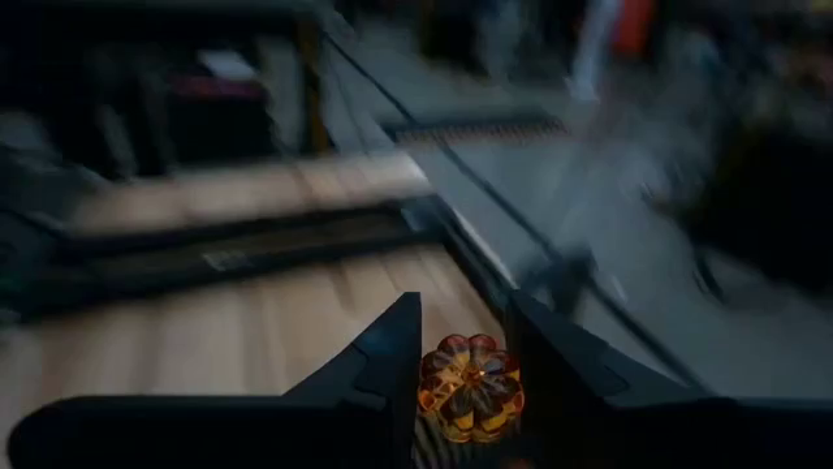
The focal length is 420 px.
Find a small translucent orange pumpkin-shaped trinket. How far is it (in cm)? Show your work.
Location: (470, 396)
Edge pixels: (471, 338), (471, 439)
Span in pixels = 439 − 338 = 101 px
Real span ≈ 2.2 cm
Depth = focal length × real span / span in pixels = 420 × 2.2 / 101 = 9.1 cm
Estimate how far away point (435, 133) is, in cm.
278.8
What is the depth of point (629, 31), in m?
3.874
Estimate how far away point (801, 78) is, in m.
2.020
